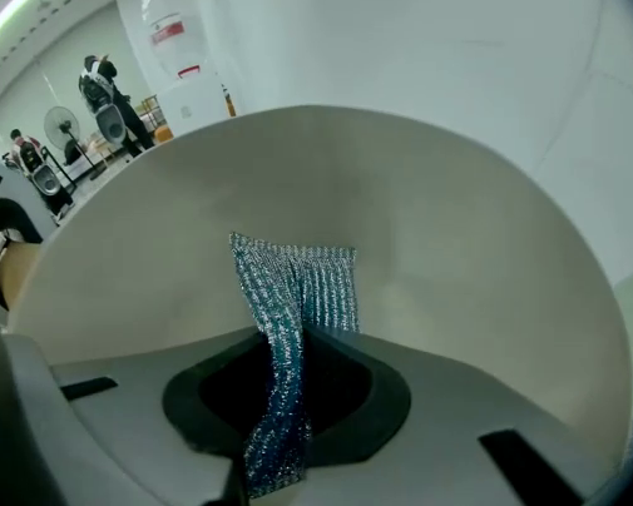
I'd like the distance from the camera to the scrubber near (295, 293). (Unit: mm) 106
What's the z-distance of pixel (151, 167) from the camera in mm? 99
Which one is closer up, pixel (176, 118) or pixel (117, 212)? pixel (117, 212)
